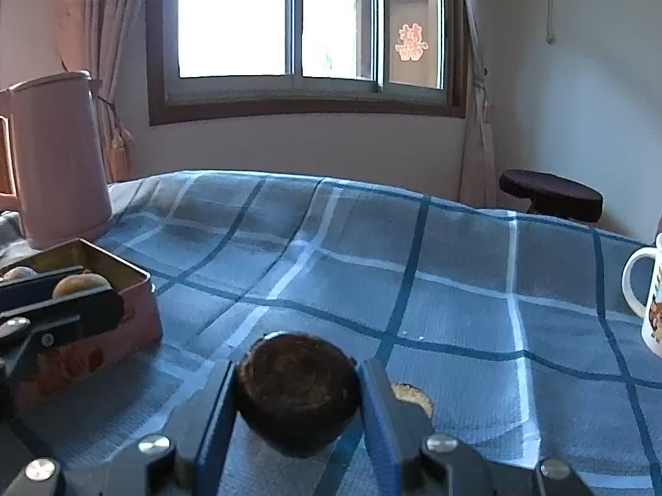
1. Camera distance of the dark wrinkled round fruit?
4 inches
